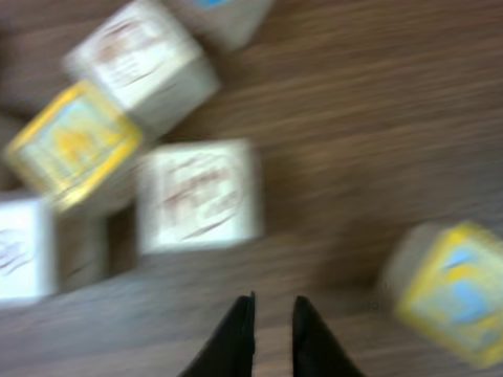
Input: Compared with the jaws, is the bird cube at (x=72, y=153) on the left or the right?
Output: Left.
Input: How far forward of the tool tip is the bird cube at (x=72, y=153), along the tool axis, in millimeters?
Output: Approximately 28mm.
